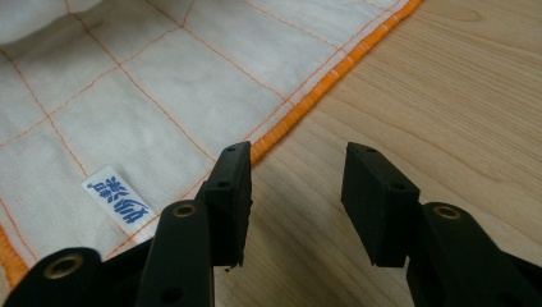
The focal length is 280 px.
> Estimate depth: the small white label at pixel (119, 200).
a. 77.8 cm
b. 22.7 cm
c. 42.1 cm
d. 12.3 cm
d
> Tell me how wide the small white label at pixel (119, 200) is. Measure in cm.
1.4 cm.
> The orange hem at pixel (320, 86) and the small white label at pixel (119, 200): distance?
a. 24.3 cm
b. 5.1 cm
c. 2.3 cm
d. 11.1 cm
d
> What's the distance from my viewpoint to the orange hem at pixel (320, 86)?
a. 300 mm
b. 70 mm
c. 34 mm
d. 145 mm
d
